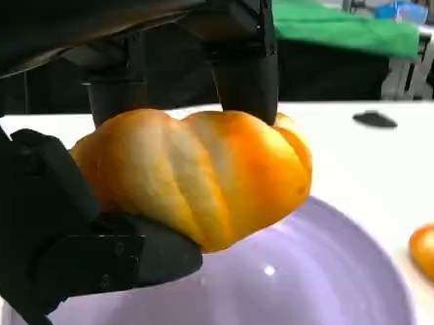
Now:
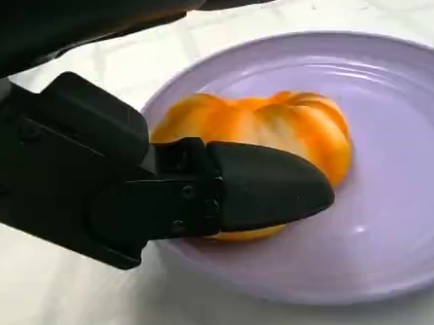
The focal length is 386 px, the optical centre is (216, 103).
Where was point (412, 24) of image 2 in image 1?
[337, 186]
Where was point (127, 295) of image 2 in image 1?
out of view
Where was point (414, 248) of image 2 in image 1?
out of view
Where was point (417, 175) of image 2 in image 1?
out of view
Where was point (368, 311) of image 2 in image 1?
out of view
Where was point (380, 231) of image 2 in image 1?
out of view
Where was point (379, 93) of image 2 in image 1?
[292, 248]
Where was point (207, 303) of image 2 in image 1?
out of view
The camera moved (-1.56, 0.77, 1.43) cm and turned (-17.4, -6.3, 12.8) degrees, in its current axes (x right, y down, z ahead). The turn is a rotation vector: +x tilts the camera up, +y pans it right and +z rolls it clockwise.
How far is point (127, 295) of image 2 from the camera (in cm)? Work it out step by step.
In image 1: out of view, so can't triangulate
Estimated depth ≈ 17.0 cm
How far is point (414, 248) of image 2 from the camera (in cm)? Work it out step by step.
In image 1: out of view, so can't triangulate
Estimated depth ≈ 16.1 cm
